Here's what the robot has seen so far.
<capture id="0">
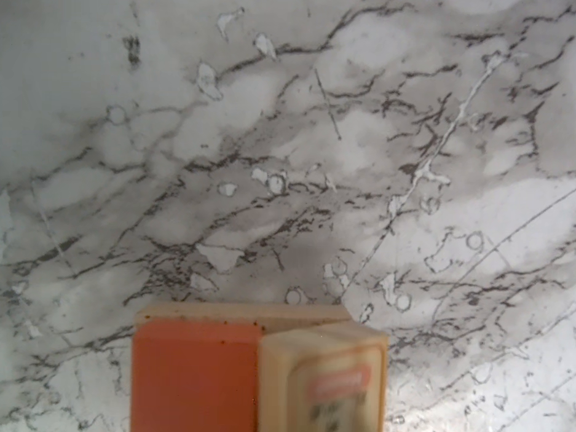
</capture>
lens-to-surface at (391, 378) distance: 12.6cm
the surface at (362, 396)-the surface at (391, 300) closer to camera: The surface at (362, 396)
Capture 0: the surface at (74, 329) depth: 12.3cm
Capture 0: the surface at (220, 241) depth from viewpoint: 12.4cm
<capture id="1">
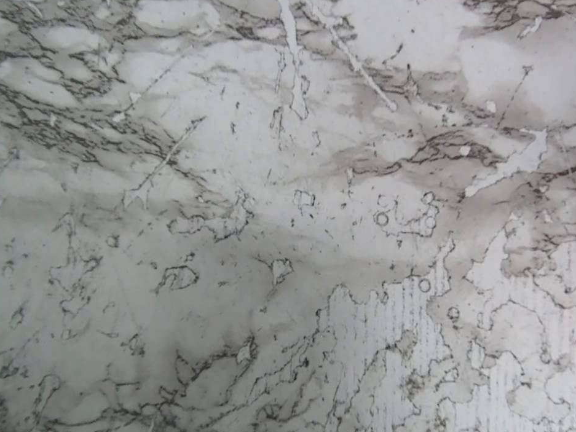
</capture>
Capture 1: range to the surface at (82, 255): 16.0cm
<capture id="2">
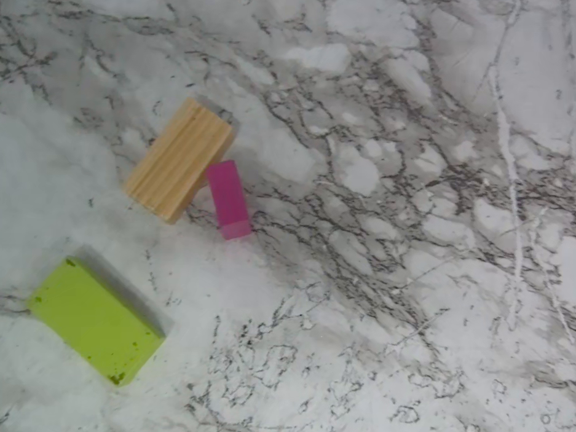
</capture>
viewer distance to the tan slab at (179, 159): 22.9cm
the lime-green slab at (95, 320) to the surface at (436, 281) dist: 18.5cm
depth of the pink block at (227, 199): 20.9cm
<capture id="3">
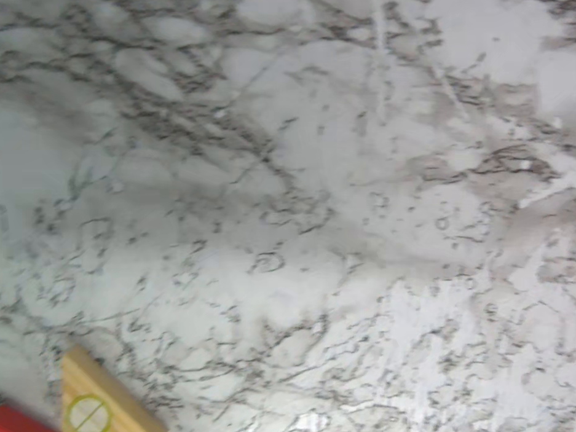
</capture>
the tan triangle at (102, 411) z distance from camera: 17.2cm
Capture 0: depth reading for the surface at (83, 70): 12.3cm
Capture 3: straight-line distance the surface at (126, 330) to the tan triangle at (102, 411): 3.3cm
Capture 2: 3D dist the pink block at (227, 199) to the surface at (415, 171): 11.6cm
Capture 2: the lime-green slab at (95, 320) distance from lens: 20.5cm
